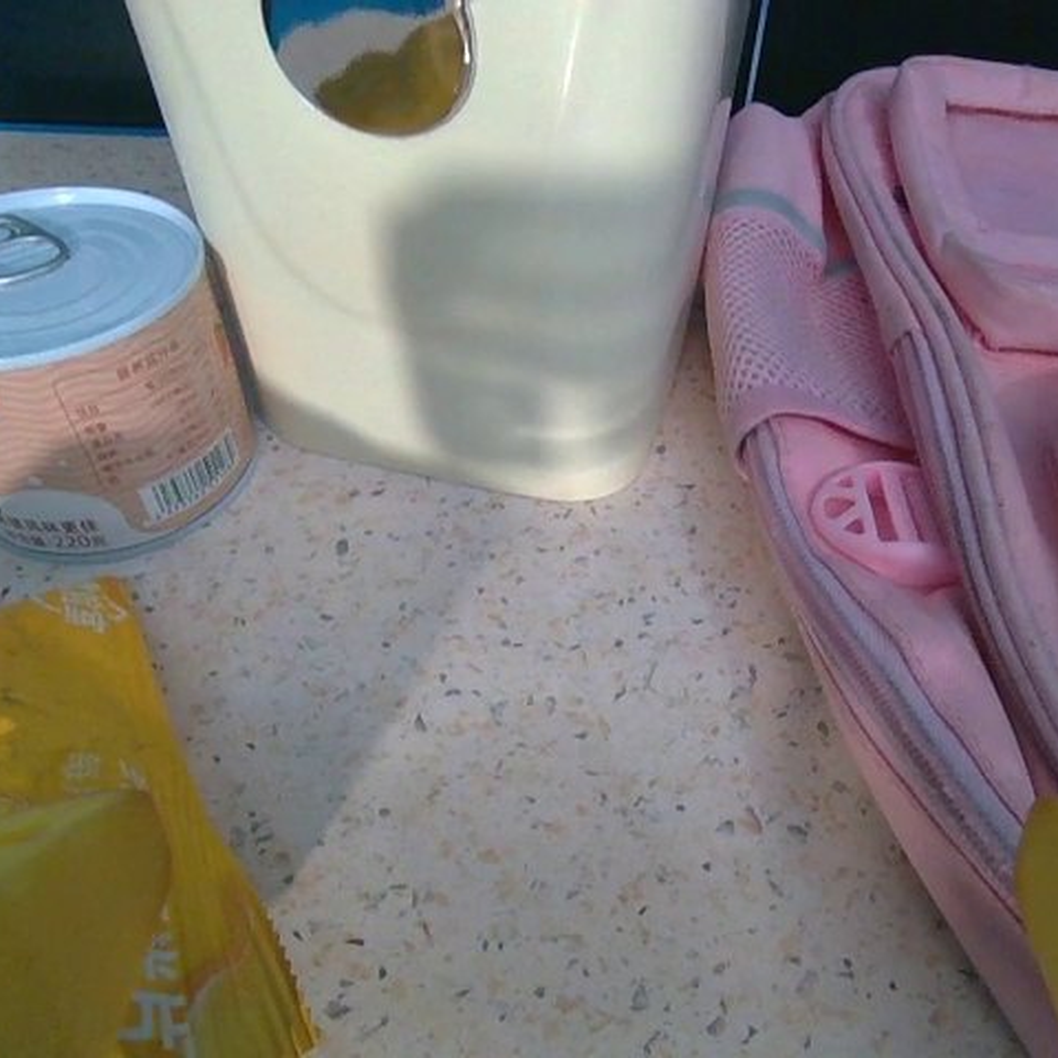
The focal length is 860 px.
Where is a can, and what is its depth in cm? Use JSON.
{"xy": [58, 364], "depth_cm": 17.6}
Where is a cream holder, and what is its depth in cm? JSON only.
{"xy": [455, 232], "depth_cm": 18.3}
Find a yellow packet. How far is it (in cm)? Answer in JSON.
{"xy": [36, 708], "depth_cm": 13.9}
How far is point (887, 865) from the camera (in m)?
0.171
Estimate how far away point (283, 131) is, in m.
0.175
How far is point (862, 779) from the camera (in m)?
0.183
